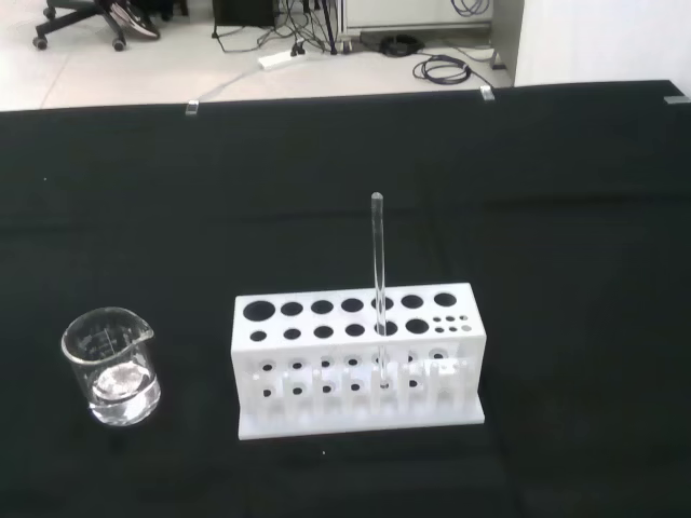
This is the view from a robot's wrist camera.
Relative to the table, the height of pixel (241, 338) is nine centimetres.
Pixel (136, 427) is zero centimetres above the table.
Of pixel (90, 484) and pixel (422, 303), pixel (90, 484) is lower.
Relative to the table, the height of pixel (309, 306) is nine centimetres.
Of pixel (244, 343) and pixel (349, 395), pixel (349, 395) is lower.
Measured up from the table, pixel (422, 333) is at eight centimetres.
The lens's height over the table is fifty-two centimetres.
